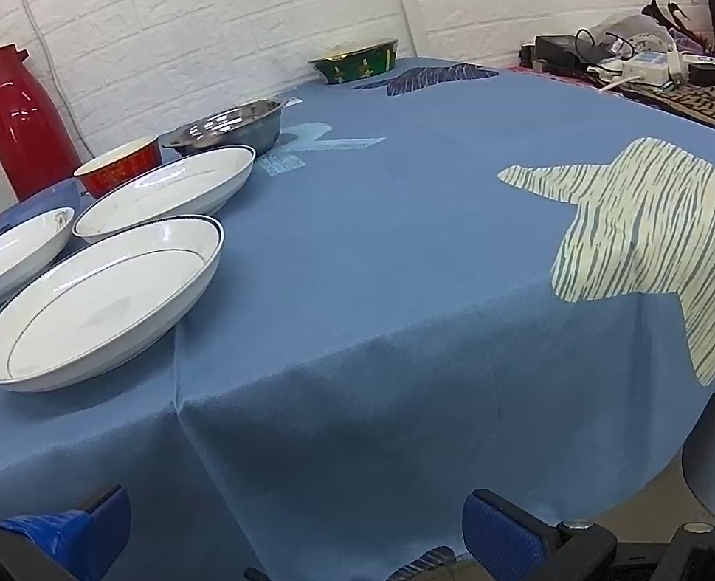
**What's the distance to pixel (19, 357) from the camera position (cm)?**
29.9

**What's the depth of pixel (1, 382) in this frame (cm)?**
24.2

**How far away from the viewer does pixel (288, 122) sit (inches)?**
27.8

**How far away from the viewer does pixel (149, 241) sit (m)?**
0.376

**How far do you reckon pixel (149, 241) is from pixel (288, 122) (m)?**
0.384

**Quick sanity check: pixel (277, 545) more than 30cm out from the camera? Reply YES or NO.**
NO

